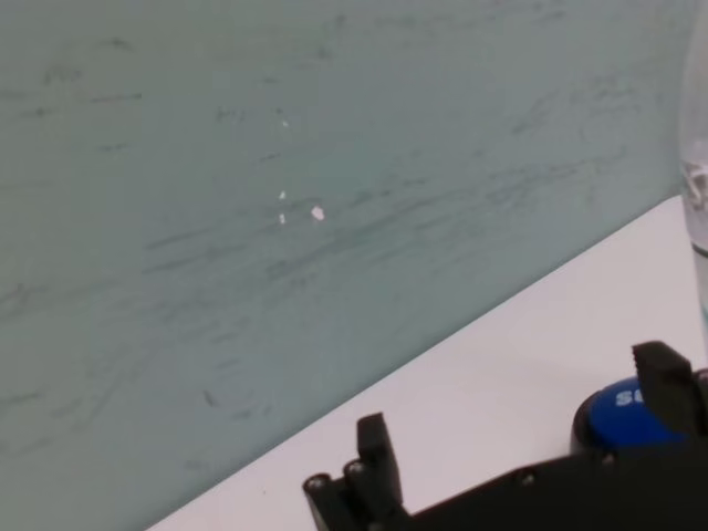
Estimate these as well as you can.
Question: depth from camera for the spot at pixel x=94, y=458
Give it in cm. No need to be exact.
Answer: Roughly 34 cm.

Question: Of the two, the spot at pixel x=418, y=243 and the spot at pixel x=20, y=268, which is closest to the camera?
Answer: That's the spot at pixel x=20, y=268.

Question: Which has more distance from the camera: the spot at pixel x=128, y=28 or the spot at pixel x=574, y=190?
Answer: My answer is the spot at pixel x=574, y=190.

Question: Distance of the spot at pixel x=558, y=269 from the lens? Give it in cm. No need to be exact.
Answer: Maybe 58 cm.

